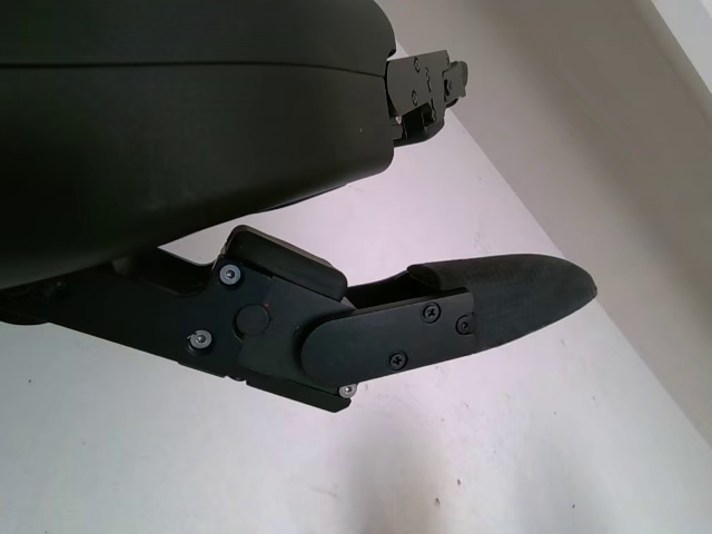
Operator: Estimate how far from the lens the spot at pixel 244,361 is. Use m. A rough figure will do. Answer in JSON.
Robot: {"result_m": 0.08}
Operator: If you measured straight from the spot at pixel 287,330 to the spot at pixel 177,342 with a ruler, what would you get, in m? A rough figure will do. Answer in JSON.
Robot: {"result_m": 0.02}
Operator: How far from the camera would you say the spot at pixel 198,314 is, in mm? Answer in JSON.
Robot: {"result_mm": 73}
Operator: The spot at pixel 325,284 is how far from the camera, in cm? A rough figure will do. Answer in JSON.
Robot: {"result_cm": 8}
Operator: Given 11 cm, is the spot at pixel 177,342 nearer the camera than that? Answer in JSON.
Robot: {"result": true}
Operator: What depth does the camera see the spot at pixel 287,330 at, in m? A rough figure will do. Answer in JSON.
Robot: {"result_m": 0.08}
